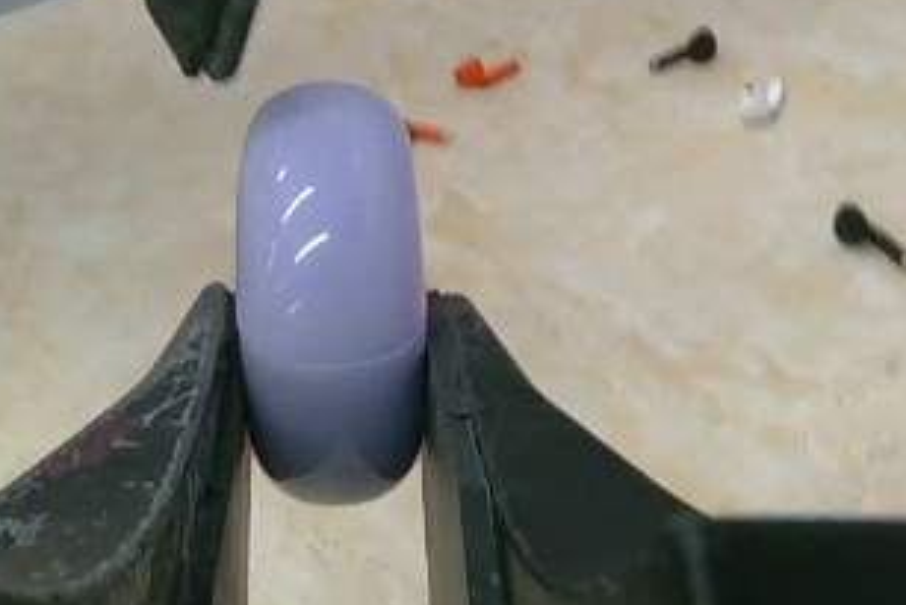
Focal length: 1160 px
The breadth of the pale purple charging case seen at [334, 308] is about 19 millimeters.
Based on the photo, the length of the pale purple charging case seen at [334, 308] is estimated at 45 millimeters.
